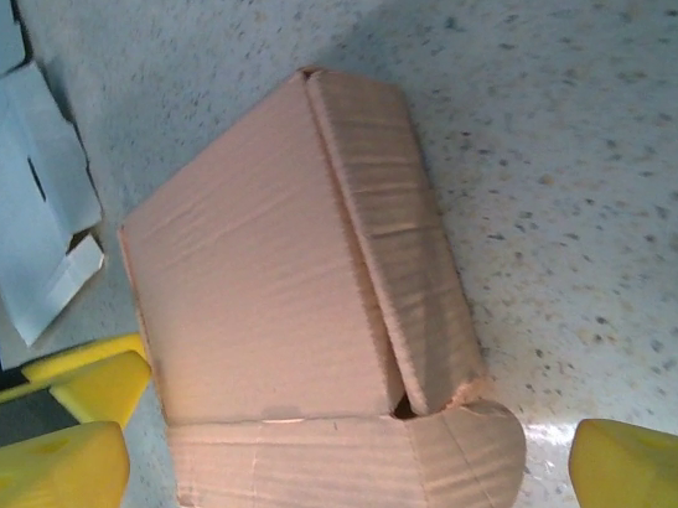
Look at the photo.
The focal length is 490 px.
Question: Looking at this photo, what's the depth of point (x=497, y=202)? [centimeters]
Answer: 15.0 cm.

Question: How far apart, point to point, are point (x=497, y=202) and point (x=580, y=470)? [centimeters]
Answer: 8.3 cm.

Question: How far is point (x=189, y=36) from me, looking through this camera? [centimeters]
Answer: 25.0 cm.

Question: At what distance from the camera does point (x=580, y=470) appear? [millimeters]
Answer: 89 mm.

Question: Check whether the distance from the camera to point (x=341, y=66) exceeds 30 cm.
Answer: No.

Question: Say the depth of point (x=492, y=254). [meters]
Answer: 0.153 m.

